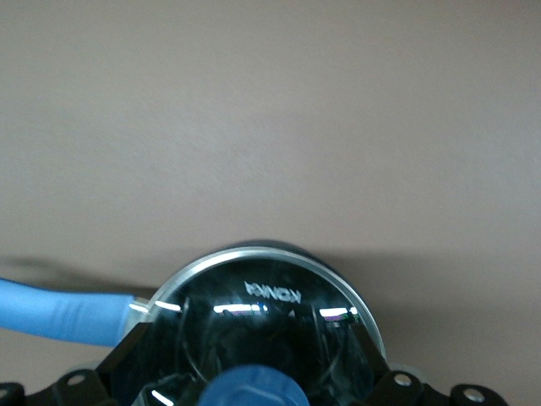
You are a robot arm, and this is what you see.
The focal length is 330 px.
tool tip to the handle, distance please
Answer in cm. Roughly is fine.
15 centimetres
